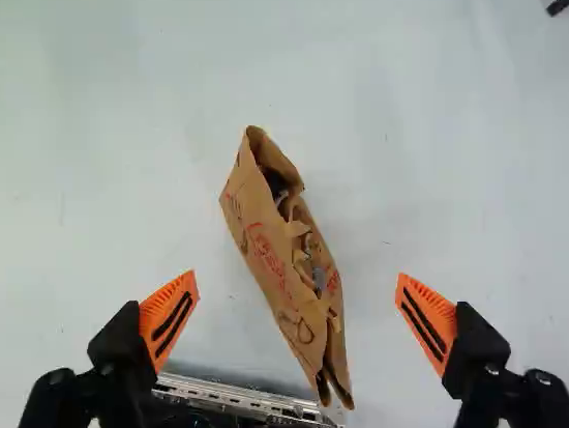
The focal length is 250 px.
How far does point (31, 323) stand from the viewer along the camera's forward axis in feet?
2.191

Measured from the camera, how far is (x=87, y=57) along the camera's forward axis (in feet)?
2.071

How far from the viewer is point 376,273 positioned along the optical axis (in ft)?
2.031

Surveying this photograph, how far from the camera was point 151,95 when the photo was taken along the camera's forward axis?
627mm

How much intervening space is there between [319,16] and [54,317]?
1026 mm

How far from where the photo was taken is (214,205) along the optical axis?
2.076ft

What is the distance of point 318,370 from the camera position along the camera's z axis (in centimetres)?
31.5

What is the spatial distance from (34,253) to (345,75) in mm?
913

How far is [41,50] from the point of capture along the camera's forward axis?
63.6cm

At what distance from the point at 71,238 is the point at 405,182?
2.832 feet

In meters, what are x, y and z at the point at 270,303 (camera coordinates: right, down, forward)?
(-0.035, 0.227, 0.617)

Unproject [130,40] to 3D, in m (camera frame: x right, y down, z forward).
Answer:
(-0.369, -0.416, 0.624)

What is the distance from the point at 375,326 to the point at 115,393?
2.148 feet

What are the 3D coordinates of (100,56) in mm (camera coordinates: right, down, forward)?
(-446, -381, 629)

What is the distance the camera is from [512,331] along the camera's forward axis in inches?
23.92

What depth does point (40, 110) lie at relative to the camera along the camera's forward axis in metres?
0.642

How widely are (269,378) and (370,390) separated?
0.279 metres

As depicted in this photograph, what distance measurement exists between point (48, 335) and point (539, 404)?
0.976m
